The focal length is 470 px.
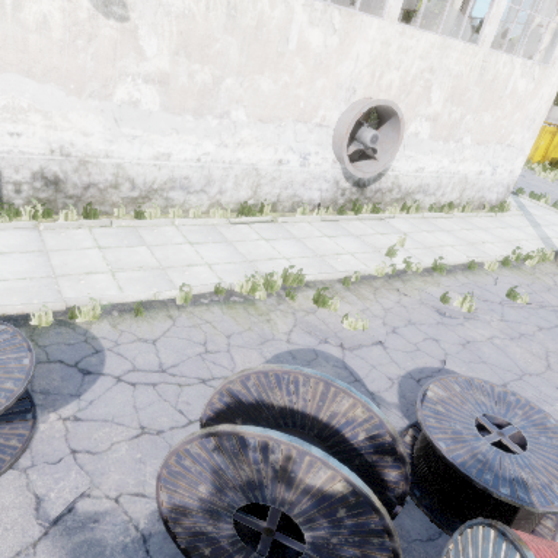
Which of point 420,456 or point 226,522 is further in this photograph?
point 420,456

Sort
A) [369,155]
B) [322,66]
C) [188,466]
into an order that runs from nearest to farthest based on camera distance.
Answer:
[188,466] → [322,66] → [369,155]

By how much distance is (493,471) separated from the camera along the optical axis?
17.0 feet

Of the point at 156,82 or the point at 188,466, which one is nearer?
the point at 188,466

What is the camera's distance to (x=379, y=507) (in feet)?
10.9

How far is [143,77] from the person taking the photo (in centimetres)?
991

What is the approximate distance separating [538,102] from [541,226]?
183 inches

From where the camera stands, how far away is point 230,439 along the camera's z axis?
11.5 feet

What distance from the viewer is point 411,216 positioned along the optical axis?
1580 centimetres

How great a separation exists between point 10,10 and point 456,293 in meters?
10.7

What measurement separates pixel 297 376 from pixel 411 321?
6035 millimetres

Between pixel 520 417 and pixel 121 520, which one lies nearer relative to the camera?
pixel 121 520

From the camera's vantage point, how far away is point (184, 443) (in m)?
3.69

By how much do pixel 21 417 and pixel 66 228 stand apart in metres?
5.48

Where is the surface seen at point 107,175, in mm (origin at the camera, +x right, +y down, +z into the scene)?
(-3945, -2362, 10550)

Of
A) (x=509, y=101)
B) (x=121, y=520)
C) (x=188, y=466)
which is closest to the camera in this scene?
(x=188, y=466)

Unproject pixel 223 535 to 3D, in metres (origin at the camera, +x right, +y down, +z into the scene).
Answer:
(-0.48, 2.20, 4.01)

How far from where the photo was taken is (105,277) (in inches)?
338

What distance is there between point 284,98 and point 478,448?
945 centimetres

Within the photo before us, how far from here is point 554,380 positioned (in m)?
8.78

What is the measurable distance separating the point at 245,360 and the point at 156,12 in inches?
287

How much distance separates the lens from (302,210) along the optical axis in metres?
13.7

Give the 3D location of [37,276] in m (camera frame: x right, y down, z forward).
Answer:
(-4.30, -0.05, 8.16)
